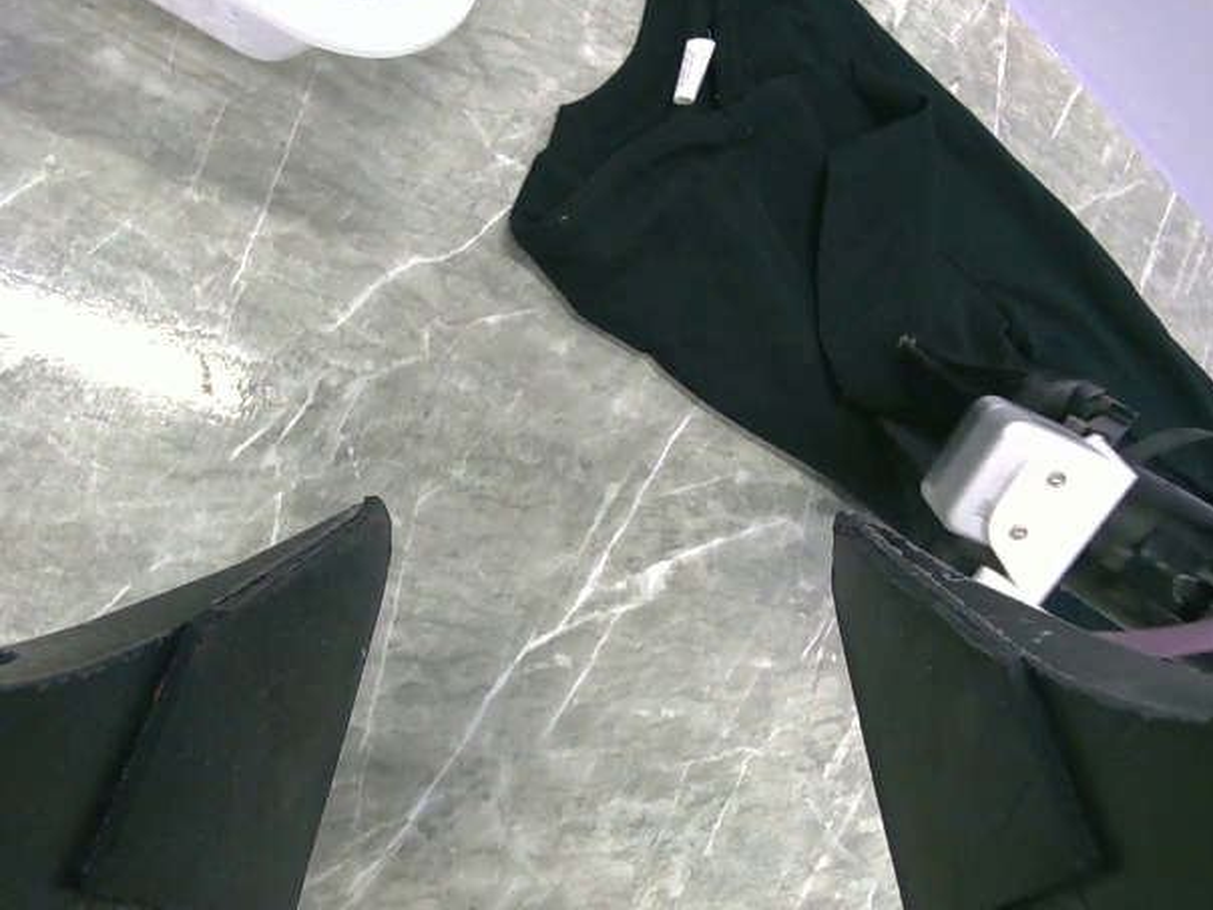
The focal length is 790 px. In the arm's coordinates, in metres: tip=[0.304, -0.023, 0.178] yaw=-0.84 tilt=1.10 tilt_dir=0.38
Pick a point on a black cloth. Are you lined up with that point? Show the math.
Black cloth: pixel (760, 236)
Spot straight below the gripper: (375, 522)
Error right in the image: about 0.172 m
Error up in the image: about 0.140 m
Image right, in the arm's axes = (cos(yaw), sin(yaw)) = (cos(-0.84), sin(-0.84)) = (0.667, -0.745)
Image up, in the arm's axes = (-sin(yaw), cos(yaw)) = (0.745, 0.667)
Move = error right * image right + error up * image up = 0.172 * (0.667, -0.745) + 0.140 * (0.745, 0.667) = (0.219, -0.035) m
Goal = tip + move = (0.304, -0.023) + (0.219, -0.035) = (0.523, -0.058) m
Distance to move = sqrt(0.219^2 + (-0.035)^2) = 0.222 m
Lined up (within 0.02 m)? 0.222 >= 0.02, so no
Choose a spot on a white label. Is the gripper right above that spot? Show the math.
White label: pixel (697, 51)
Spot straight below the gripper: (375, 522)
Error right in the image: about 0.128 m
Error up in the image: about 0.217 m
Image right, in the arm's axes = (cos(yaw), sin(yaw)) = (cos(-0.84), sin(-0.84)) = (0.667, -0.745)
Image up, in the arm's axes = (-sin(yaw), cos(yaw)) = (0.745, 0.667)
Move = error right * image right + error up * image up = 0.128 * (0.667, -0.745) + 0.217 * (0.745, 0.667) = (0.247, 0.049) m
Goal = tip + move = (0.304, -0.023) + (0.247, 0.049) = (0.551, 0.026) m
Distance to move = sqrt(0.247^2 + 0.049^2) = 0.252 m
Lined up (within 0.02 m)? 0.252 >= 0.02, so no
